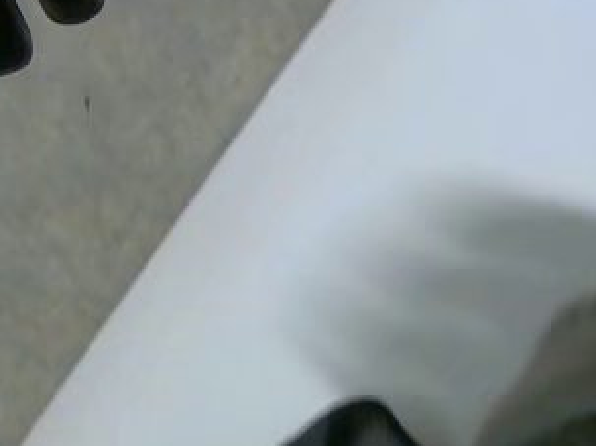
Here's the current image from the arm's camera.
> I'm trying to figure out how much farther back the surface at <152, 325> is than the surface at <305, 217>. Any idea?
9.8cm
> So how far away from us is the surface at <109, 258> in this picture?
56.0cm
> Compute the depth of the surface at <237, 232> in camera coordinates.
45.5cm
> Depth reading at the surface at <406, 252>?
29.3cm
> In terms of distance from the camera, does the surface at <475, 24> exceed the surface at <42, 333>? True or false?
False
